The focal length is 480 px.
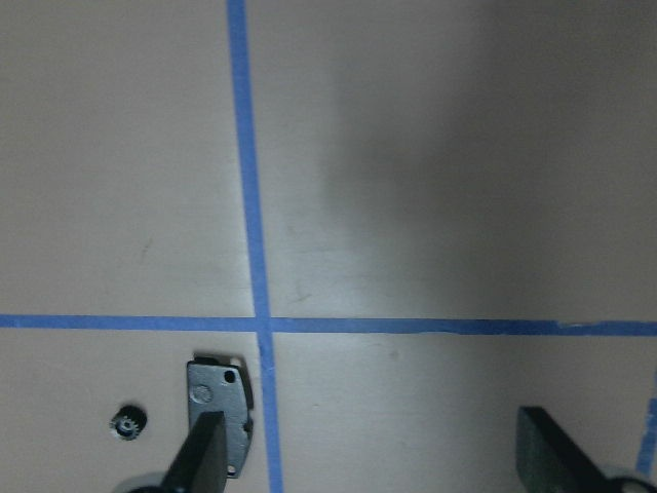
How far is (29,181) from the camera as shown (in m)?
0.287

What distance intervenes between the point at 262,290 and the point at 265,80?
0.400 ft

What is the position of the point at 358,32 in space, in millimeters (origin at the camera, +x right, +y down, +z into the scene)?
(14, -110, 242)

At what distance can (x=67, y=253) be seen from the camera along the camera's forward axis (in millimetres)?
300

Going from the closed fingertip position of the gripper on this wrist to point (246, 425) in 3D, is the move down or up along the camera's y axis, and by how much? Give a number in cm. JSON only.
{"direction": "down", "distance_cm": 6.1}

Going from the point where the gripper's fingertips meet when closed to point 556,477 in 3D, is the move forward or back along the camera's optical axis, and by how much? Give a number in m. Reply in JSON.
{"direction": "back", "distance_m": 0.041}

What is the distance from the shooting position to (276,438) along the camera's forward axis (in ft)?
1.072

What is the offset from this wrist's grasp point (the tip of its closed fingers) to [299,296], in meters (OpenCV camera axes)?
(-0.032, -0.028, 0.132)

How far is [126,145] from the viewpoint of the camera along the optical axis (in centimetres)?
27.4

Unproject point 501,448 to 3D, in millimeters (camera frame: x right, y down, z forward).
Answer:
(111, 130, 310)

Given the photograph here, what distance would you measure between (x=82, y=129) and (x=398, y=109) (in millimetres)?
180

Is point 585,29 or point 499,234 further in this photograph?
point 499,234

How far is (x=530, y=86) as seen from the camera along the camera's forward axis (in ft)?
0.792

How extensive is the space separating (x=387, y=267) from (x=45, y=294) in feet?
0.730

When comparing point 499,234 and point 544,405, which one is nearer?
point 499,234

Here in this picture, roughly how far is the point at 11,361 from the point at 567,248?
369 millimetres

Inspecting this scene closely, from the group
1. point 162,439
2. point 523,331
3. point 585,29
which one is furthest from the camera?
point 162,439

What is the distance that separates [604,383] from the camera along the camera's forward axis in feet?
0.946

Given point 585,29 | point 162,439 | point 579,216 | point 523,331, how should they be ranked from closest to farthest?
1. point 585,29
2. point 579,216
3. point 523,331
4. point 162,439

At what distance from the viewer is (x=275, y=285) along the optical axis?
291mm

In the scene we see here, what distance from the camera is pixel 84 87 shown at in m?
0.266

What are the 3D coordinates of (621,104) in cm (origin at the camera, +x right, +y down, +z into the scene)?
(14.6, -7.3, 23.9)

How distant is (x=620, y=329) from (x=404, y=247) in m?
0.135

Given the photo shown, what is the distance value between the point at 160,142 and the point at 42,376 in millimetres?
193

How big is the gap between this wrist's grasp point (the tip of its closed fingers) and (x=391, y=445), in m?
0.178

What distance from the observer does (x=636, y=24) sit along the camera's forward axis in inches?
8.96
